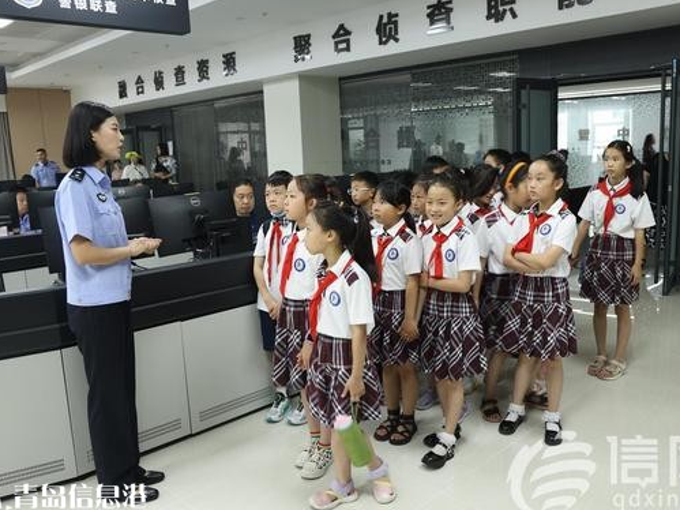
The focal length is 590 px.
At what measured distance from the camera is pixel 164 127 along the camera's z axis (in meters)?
12.0

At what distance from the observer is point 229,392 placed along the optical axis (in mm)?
2959

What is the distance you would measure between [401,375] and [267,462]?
707 mm

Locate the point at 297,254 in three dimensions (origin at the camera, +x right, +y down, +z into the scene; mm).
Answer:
(-180, -3, 2511)

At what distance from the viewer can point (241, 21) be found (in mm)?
7107

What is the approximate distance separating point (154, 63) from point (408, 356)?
9.28m

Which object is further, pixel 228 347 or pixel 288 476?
pixel 228 347

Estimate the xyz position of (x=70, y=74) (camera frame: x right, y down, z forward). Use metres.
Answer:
(-5.01, -3.35, 10.97)

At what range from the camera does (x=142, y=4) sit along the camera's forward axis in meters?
3.93

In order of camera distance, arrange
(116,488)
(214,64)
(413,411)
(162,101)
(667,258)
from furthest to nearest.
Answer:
(162,101) → (214,64) → (667,258) → (413,411) → (116,488)

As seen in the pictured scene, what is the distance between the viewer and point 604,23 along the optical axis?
16.7 feet

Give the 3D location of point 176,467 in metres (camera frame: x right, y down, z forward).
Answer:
(-0.72, 0.93, 2.59)

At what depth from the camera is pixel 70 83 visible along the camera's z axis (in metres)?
12.4

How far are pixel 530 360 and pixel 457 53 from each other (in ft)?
15.5

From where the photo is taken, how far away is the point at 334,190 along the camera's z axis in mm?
2655

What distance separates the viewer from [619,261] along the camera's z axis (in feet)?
10.8

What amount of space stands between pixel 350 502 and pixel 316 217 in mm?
1104

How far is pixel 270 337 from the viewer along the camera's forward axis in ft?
9.84

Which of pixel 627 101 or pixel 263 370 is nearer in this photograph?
pixel 263 370

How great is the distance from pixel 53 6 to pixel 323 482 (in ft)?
10.2

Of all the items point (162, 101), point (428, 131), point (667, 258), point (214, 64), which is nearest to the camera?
point (667, 258)

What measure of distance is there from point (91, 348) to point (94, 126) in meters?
0.82
